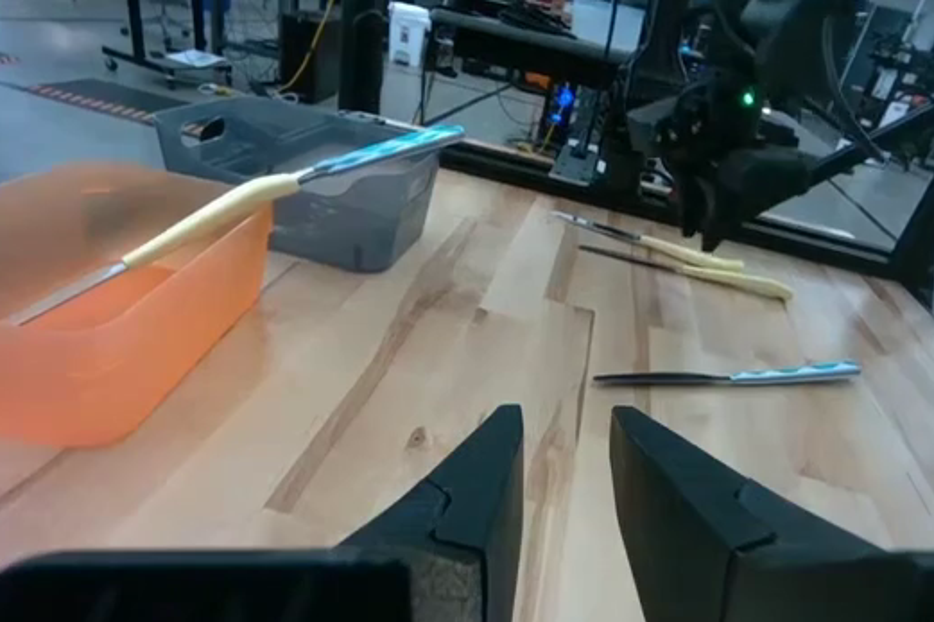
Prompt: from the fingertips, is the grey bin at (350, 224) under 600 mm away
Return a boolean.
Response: true

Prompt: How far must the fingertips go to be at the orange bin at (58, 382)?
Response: 231 mm

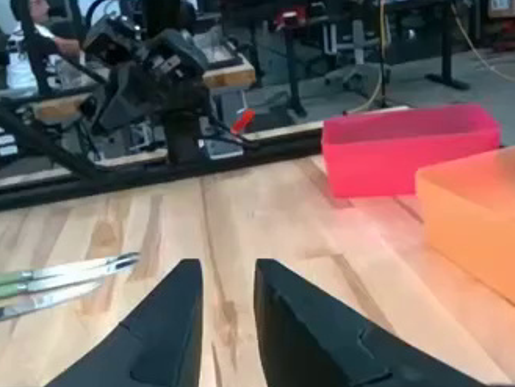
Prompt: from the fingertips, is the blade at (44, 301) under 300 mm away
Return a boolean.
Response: false

